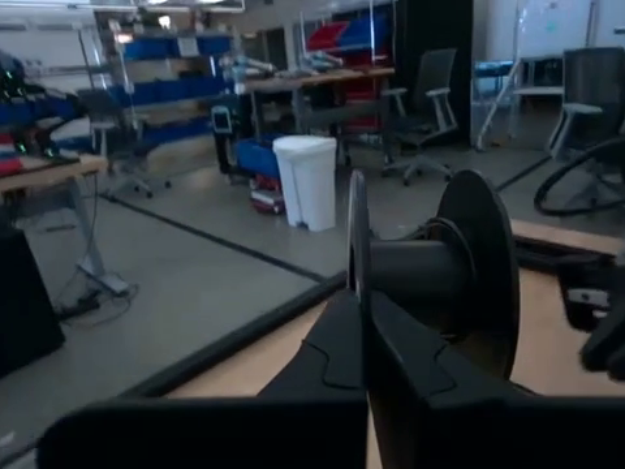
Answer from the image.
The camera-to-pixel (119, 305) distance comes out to 2.27 meters.
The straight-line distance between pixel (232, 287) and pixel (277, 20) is 4.37 meters.
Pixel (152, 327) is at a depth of 2.02 meters.
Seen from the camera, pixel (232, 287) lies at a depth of 2.32 meters.
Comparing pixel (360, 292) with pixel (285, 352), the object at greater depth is pixel (285, 352).
